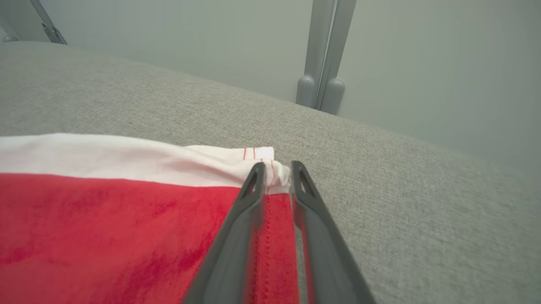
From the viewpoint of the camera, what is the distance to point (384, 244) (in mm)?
105

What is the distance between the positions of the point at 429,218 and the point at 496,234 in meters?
0.04

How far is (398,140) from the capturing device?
17.1cm

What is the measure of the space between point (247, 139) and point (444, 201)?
0.445 feet

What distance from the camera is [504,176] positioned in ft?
0.49

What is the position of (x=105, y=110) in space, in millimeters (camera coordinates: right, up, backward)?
(-140, 34, -175)

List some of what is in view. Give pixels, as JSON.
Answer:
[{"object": "metal post", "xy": [320, 54]}]

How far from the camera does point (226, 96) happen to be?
8.07 inches

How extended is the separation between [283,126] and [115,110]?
0.476 feet

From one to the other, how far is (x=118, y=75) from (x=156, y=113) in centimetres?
10.4

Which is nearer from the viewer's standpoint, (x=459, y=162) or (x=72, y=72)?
(x=459, y=162)

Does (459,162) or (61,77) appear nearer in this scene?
(459,162)

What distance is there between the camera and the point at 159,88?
20.9 centimetres

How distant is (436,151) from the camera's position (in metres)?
0.16

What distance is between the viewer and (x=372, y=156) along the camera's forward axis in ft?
0.51

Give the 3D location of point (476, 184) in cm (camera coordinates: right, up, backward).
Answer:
(14.3, -2.4, -14.0)

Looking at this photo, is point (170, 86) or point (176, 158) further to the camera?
point (170, 86)

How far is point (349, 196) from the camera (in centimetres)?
12.5
